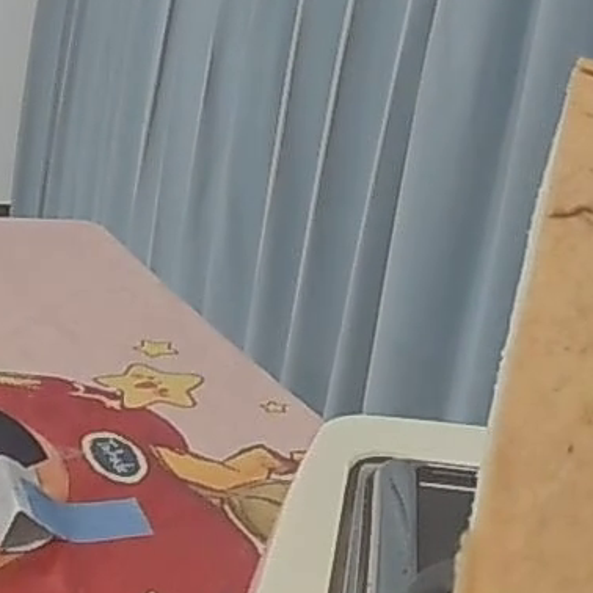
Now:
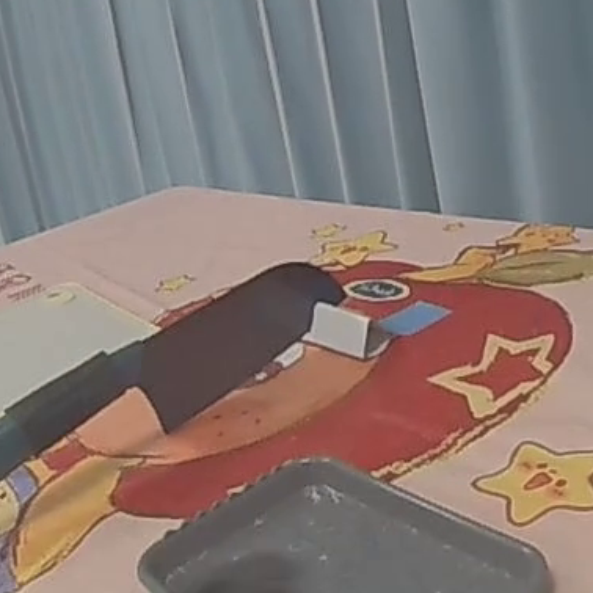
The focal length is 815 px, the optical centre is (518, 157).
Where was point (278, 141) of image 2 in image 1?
[258, 209]
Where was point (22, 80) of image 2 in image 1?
[76, 50]
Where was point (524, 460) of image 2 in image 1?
out of view
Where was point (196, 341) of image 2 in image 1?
out of view
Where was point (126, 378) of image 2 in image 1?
out of view
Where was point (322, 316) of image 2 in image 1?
out of view
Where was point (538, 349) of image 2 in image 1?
out of view
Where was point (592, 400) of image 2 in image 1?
out of view
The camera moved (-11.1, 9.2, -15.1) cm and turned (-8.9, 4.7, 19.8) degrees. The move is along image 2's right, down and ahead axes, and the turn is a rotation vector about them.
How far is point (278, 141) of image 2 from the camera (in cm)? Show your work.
Match in image 1: (258, 209)
Lens distortion: too large to triangulate
Estimated depth ~ 173.2 cm
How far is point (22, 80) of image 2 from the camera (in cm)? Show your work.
Match in image 1: (76, 50)
Lens distortion: too large to triangulate
Estimated depth ~ 266.2 cm
